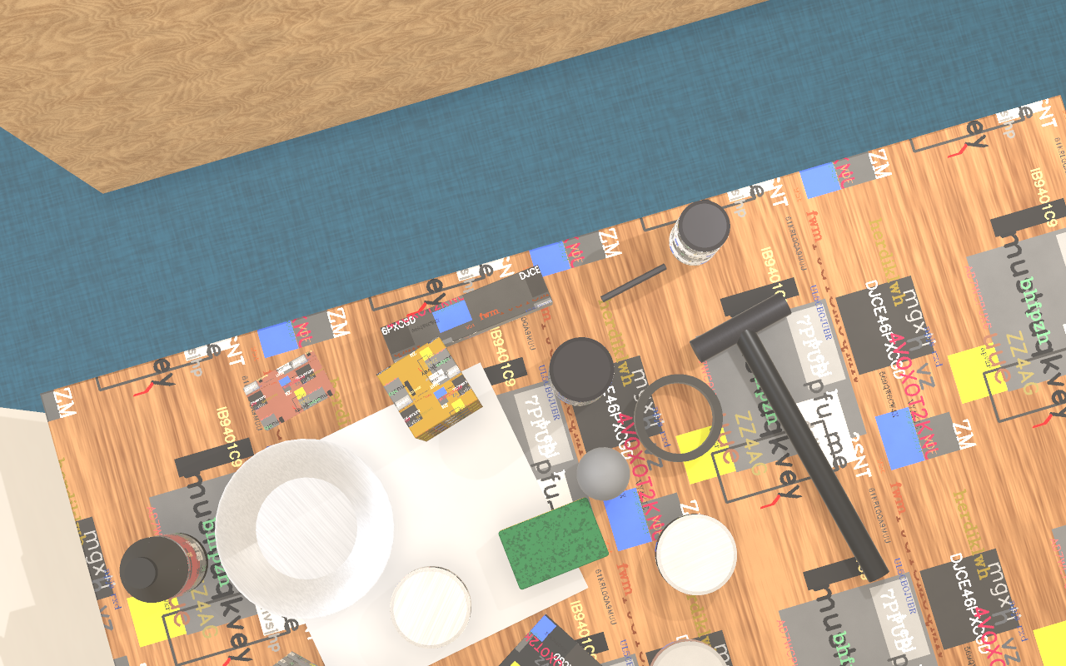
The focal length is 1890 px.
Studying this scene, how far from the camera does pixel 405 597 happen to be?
1.98m

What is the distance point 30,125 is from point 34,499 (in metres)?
0.46

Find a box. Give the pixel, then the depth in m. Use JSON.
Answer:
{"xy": [470, 313], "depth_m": 2.001}

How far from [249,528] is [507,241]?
90.4cm

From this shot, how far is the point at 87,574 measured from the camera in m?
2.32

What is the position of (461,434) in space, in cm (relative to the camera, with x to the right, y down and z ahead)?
(-7.6, 11.0, 202.7)

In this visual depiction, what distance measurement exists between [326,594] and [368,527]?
0.08 m

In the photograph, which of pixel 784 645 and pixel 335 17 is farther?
pixel 335 17

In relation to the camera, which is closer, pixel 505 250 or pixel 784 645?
pixel 784 645

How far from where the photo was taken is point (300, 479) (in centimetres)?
202.0

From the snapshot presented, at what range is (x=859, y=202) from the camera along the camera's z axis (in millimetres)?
2050

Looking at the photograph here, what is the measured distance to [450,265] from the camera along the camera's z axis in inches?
110.38

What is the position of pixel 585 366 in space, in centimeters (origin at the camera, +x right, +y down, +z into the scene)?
(5.4, 3.4, 191.4)

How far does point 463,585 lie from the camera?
6.510ft

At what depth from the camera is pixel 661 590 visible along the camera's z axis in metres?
2.02

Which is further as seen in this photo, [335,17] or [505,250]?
[505,250]

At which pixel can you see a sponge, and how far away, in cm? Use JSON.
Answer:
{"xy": [553, 543], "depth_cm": 199.3}

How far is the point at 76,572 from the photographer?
2.27 m

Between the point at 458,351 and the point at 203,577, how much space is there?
36.2 cm
